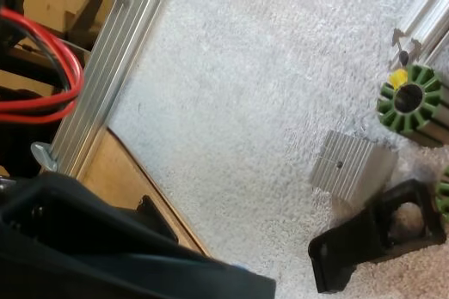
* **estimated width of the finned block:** 5 cm
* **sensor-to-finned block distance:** 34 cm
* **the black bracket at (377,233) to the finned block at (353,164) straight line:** 5 cm
